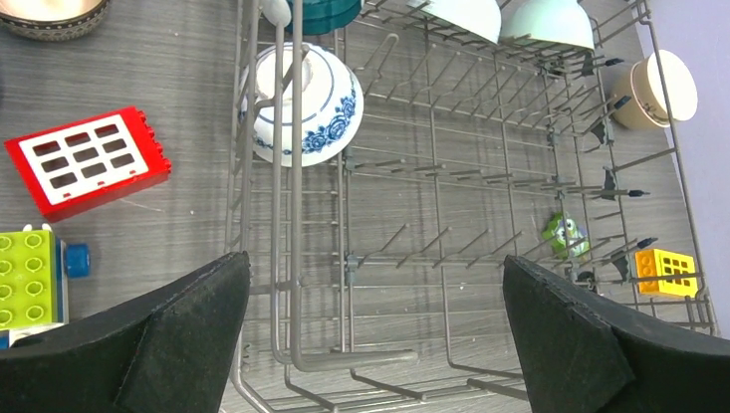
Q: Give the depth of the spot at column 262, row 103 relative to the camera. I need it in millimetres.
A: Depth: 323 mm.
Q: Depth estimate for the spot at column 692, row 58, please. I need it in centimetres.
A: Roughly 74.0 cm.
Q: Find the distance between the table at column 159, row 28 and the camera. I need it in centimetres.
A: Somewhere near 43.6 cm.
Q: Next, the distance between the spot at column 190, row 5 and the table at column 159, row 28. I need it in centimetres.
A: The distance is about 4.4 cm.
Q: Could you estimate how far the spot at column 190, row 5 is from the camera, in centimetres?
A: 45.5 cm.
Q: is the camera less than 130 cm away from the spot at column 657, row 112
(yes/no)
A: Yes
